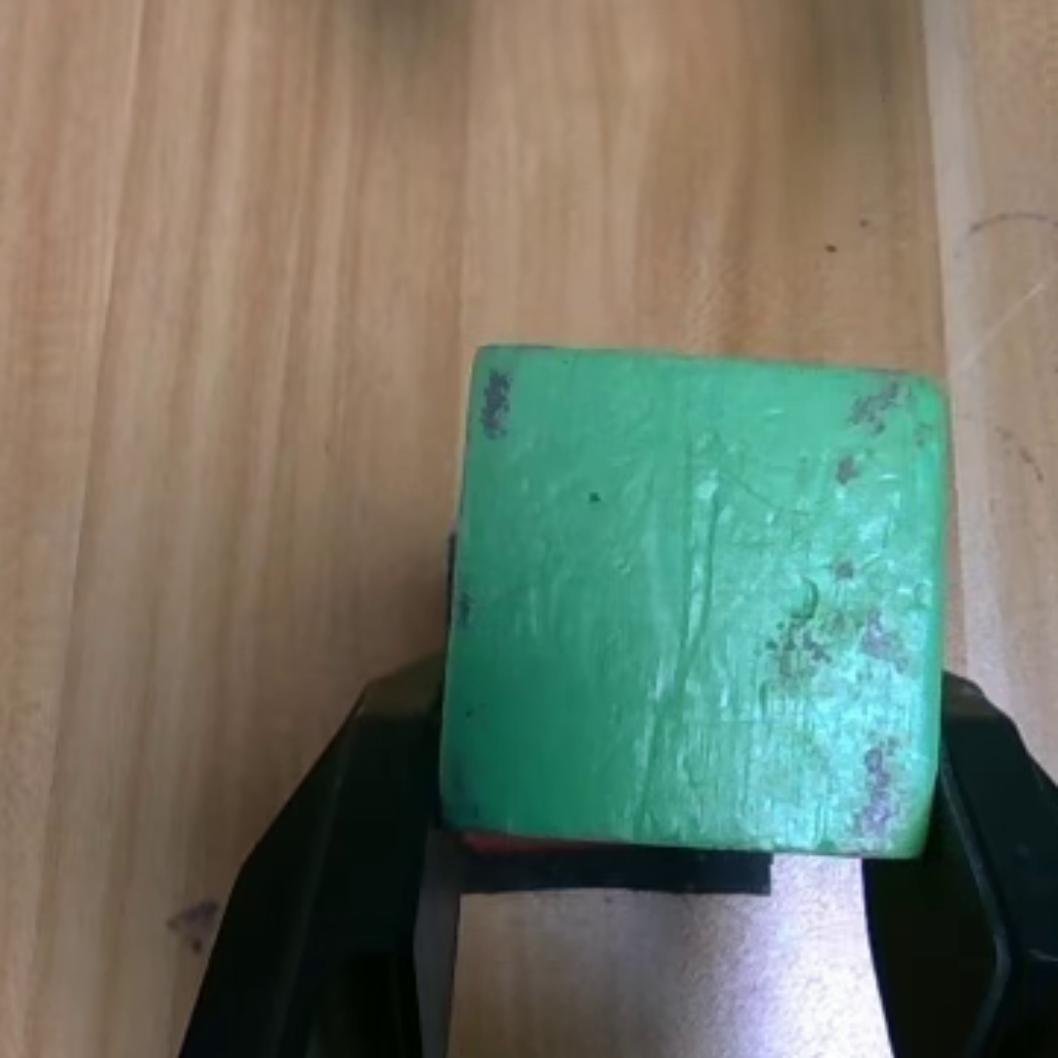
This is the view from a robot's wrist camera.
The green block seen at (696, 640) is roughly 3.9 centimeters across.
